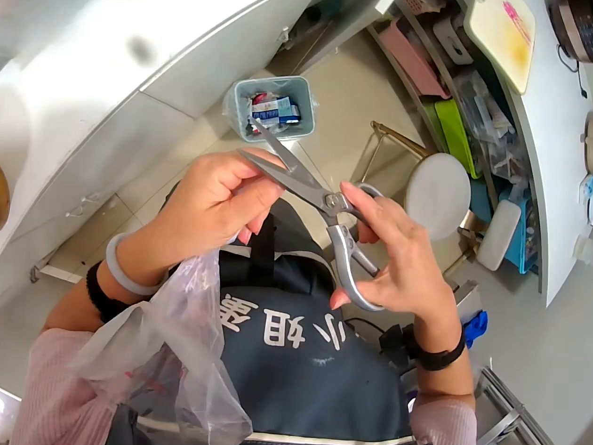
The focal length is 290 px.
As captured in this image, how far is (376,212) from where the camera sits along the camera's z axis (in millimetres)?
235

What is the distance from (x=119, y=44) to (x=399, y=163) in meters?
1.45

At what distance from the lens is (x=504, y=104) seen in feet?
2.34

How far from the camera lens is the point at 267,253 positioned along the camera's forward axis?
372 millimetres

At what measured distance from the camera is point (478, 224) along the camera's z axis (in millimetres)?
1137

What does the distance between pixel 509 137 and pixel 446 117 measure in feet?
1.21

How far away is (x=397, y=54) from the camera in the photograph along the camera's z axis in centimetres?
104.6

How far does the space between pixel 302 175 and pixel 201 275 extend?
0.360 feet

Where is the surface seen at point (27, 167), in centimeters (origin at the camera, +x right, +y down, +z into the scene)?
(-40.8, -8.7, 29.5)

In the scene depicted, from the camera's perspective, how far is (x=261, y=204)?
19.3cm

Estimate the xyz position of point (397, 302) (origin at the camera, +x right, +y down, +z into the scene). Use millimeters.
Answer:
(95, 72, 249)

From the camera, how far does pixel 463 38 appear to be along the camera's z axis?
732mm

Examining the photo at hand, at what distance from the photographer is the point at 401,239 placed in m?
0.24

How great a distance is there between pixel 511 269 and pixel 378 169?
0.97 metres

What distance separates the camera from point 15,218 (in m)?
0.31

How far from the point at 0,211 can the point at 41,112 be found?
7.51 inches

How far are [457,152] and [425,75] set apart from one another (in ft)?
1.30

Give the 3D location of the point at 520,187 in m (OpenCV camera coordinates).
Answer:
(0.894, -0.131, 0.883)
